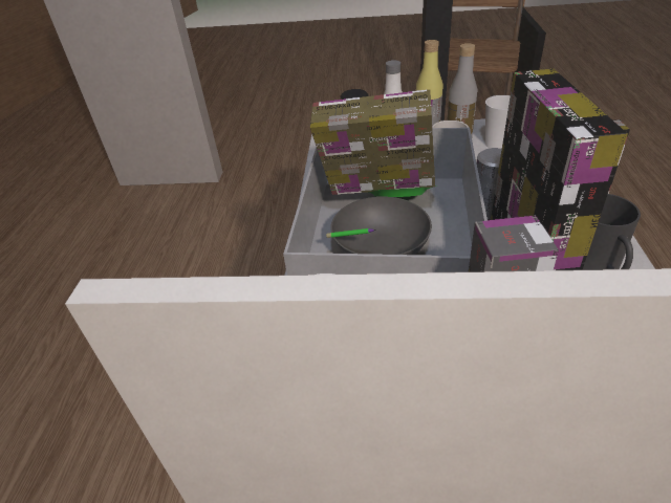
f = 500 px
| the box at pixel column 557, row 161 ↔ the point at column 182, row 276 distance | 1.77 m |
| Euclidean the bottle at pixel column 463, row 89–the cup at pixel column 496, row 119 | 0.10 m |
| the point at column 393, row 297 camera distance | 0.26 m |
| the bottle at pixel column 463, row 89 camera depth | 1.06 m |
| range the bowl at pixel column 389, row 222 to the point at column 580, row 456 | 0.62 m |
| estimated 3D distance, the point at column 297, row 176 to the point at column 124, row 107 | 0.91 m |
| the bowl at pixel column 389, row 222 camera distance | 0.94 m |
